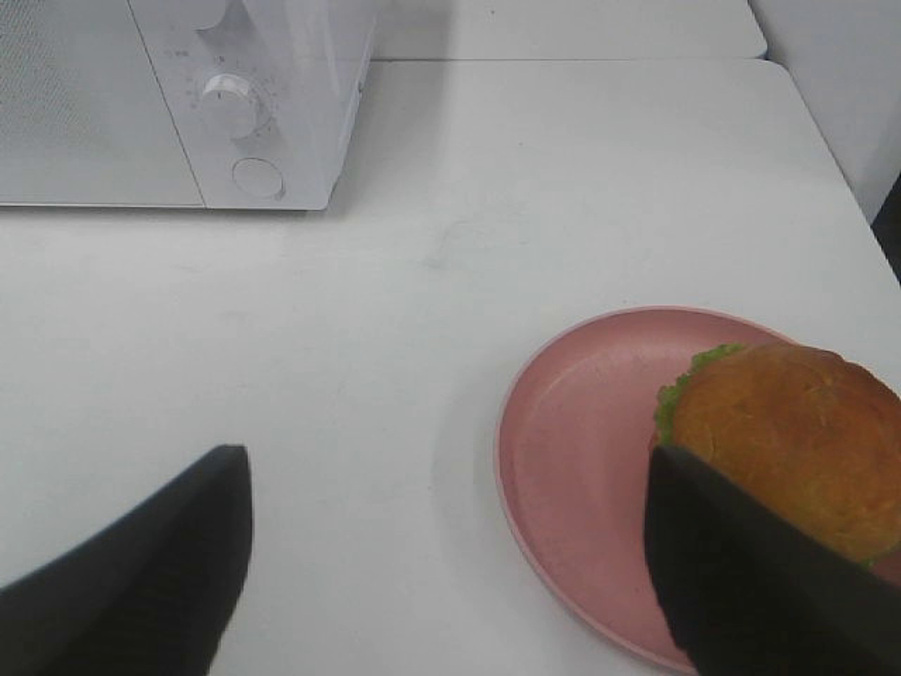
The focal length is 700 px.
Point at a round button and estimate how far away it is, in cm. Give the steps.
Position in the image: (258, 176)
Endpoints: (234, 178), (282, 178)
Size in pixels = 282 - 234 = 48 px
Actual size ~ 3.5 cm
Distance = focal length * actual size / size in pixels = 700 * 3.5 / 48 = 51.0 cm
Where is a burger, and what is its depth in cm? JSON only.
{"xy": [798, 426], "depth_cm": 29.0}
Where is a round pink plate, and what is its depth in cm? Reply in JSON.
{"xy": [577, 421], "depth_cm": 40.1}
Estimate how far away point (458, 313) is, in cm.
46.9
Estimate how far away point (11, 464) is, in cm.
40.5
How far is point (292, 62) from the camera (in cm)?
43.5
